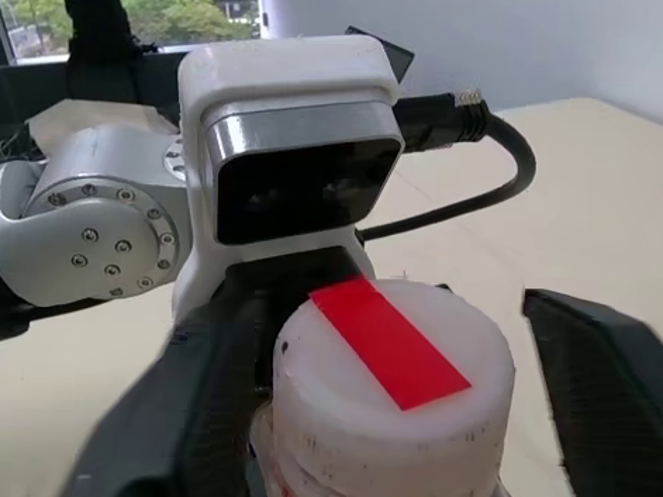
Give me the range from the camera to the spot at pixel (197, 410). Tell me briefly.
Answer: About 67 millimetres.
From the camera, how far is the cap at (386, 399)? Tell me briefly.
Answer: 82 millimetres.
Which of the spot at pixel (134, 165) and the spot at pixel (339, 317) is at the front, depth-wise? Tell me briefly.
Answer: Closer: the spot at pixel (339, 317)
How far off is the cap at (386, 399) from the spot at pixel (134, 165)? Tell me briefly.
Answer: Around 164 millimetres.
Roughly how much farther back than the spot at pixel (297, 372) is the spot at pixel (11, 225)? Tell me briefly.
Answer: About 118 millimetres further away.
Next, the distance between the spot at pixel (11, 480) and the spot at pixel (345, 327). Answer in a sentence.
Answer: It comes to 274 millimetres.
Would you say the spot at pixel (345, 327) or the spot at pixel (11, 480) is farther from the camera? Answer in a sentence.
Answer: The more distant is the spot at pixel (11, 480).
